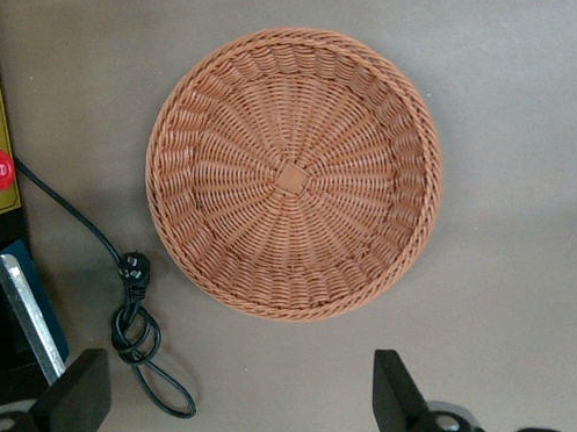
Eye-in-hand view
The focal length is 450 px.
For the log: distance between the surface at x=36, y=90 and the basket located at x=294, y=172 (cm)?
The Euclidean distance from the surface at x=36, y=90 to the basket located at x=294, y=172 measures 30.3 cm.

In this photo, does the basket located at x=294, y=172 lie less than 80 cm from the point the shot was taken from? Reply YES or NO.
YES.

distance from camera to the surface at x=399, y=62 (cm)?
Along the camera's viewing axis, the surface at x=399, y=62 is 46.8 cm out.

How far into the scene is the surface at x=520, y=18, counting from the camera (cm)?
The surface at x=520, y=18 has a depth from the camera of 45.4 cm.

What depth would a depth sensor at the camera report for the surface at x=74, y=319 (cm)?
The camera sees the surface at x=74, y=319 at a depth of 55.7 cm.

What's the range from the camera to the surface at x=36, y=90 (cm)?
In this image, the depth of the surface at x=36, y=90 is roughly 49.4 cm.

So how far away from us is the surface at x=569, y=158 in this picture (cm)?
The surface at x=569, y=158 has a depth from the camera of 48.4 cm.

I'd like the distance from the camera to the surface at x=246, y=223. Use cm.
From the lens, the surface at x=246, y=223 is about 50.2 cm away.

